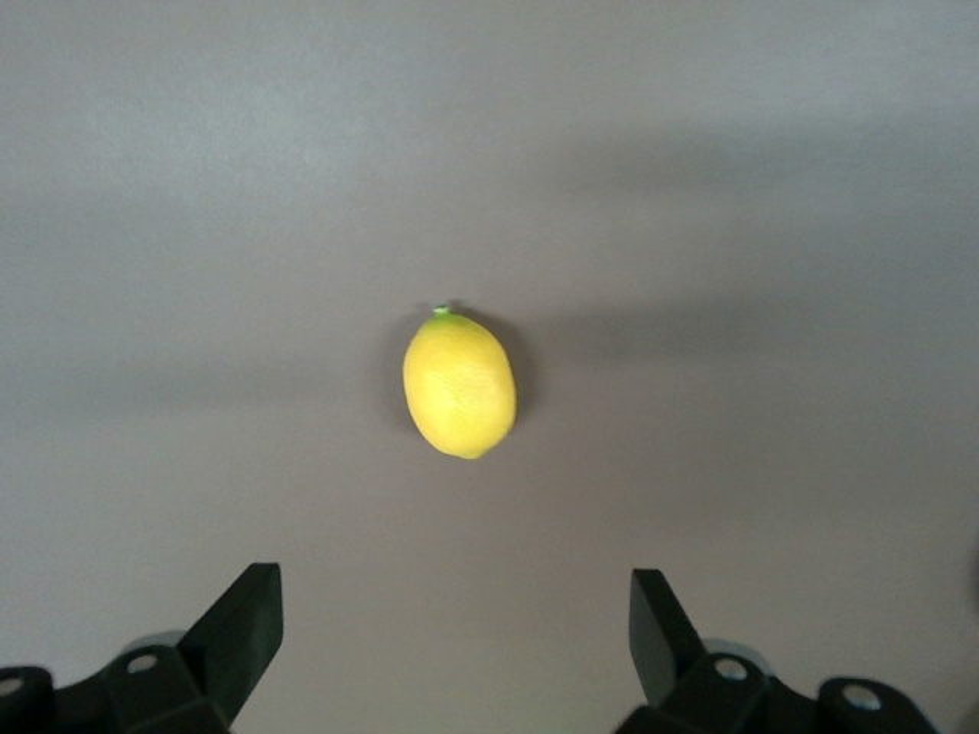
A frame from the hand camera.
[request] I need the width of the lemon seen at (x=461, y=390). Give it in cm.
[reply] Approximately 7.7 cm.
